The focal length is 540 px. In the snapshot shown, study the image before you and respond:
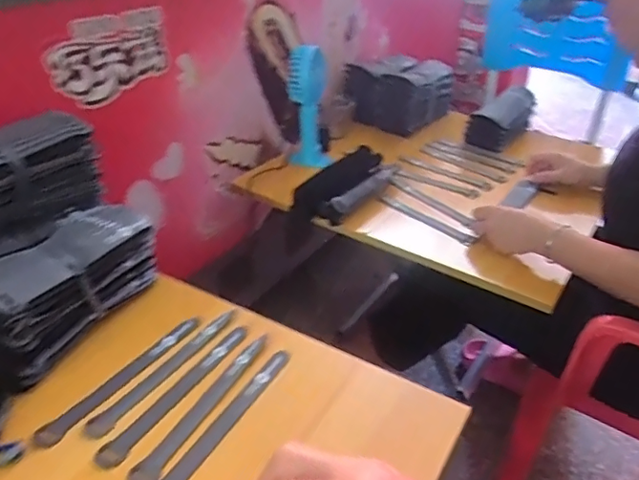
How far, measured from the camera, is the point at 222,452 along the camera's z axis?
0.499 m

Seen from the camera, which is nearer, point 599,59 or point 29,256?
point 29,256

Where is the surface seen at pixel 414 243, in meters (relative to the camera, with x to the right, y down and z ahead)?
(0.159, 0.006, 0.897)

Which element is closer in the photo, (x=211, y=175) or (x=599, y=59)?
(x=211, y=175)

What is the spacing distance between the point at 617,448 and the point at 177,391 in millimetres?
968

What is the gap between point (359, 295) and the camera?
148.0 cm

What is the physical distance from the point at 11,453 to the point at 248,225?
657 millimetres

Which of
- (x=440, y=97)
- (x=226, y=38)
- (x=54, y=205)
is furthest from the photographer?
(x=440, y=97)

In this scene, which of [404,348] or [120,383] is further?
[404,348]

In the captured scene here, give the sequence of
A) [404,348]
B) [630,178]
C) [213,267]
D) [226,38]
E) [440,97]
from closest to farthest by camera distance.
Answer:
[630,178], [226,38], [404,348], [213,267], [440,97]

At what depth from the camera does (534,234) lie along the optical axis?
0.761 metres

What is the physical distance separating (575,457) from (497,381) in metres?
0.219

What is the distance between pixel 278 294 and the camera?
159.7 centimetres

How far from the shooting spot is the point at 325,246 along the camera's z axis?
55.87 inches

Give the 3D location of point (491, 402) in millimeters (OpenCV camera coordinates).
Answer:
(364, 343, 1124)

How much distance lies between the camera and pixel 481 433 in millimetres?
1099

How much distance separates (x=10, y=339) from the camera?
1.776 ft

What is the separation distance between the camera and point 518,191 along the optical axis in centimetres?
98.0

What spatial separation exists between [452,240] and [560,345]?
23.2 cm

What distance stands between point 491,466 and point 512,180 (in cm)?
57.9

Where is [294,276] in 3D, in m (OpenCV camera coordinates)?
(-0.069, 0.104, 1.541)

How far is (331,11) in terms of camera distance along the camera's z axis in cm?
119.7

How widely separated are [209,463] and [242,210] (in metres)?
0.647
